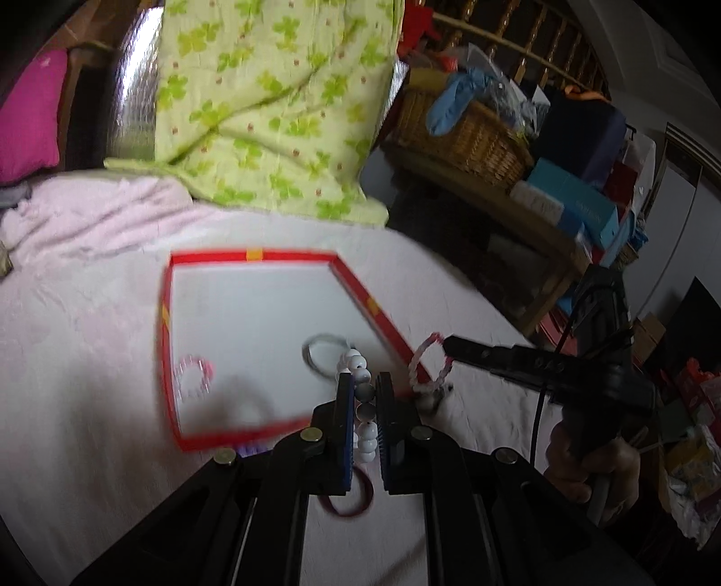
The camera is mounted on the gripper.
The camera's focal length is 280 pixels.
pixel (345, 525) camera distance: 7 in
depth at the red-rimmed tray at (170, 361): 9 in
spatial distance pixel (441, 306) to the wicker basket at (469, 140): 20 in
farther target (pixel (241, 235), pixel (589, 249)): pixel (589, 249)
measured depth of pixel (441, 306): 20 in
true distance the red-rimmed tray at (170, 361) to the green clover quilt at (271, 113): 31 in
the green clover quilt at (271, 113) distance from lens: 26 in
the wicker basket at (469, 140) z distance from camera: 24 in
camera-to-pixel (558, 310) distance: 40 in
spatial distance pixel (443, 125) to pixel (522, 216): 12 in
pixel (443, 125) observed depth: 23 in
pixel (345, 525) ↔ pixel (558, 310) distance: 50 in
